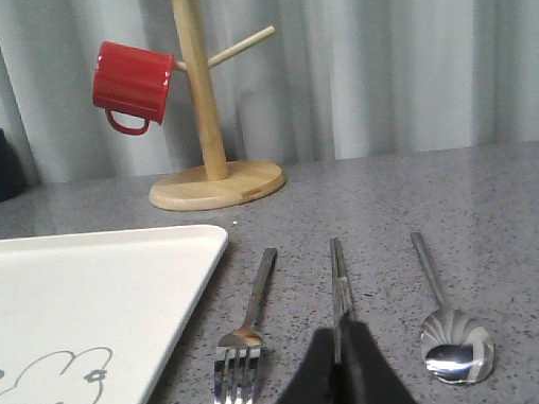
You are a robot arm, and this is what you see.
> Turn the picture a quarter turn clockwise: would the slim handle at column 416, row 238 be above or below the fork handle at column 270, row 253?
below
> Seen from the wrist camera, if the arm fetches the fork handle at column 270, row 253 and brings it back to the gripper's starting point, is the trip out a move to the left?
yes
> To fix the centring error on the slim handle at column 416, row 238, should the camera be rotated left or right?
right
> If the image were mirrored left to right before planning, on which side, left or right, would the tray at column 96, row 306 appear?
right
